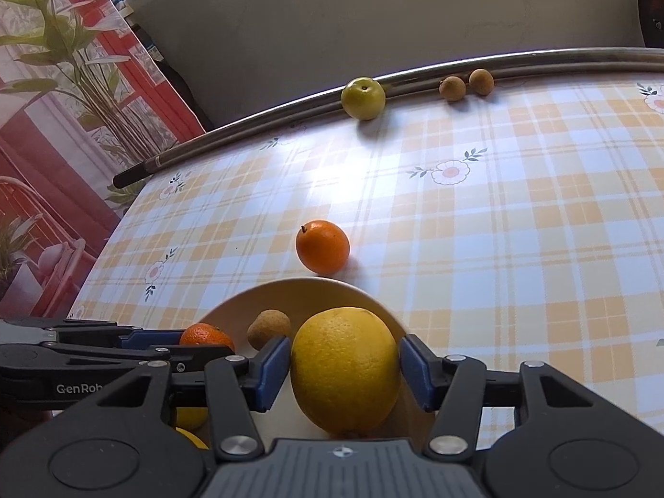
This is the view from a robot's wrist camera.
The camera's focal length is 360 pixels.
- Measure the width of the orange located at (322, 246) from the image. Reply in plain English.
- I'd estimate 3.5cm.
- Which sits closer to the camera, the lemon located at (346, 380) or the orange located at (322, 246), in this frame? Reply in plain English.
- The lemon is closest.
